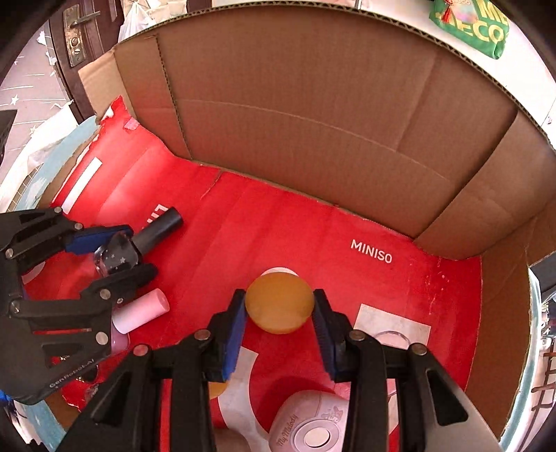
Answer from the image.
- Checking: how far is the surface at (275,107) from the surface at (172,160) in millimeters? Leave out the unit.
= 127
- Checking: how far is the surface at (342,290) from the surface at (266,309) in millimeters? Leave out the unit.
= 58
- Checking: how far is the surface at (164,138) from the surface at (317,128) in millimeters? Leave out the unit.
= 147
